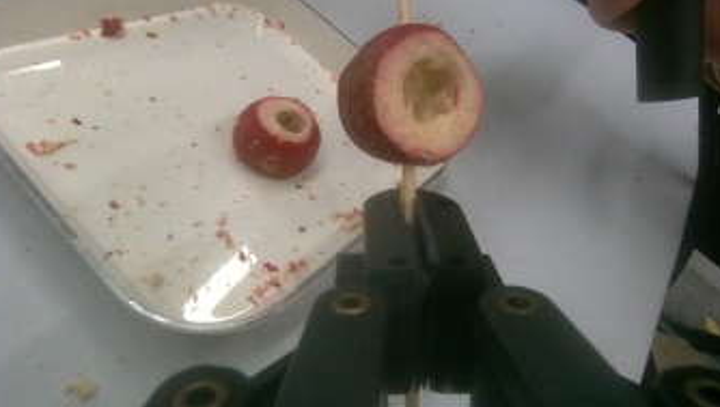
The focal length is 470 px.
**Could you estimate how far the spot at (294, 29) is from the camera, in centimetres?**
23.6 centimetres

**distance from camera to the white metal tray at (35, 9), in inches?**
6.8 inches

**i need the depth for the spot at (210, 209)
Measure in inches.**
6.3 inches

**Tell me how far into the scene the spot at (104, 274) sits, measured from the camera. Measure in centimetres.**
11.9 centimetres

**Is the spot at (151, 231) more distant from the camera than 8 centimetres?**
yep

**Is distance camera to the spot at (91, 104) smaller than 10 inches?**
yep

